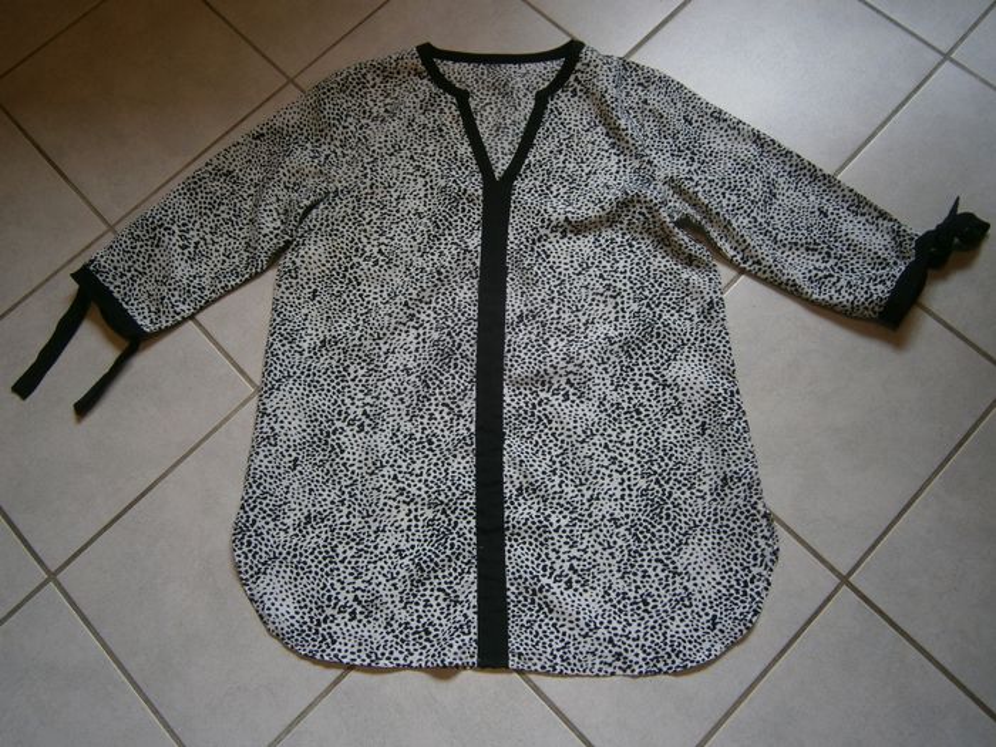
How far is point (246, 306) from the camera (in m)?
0.95
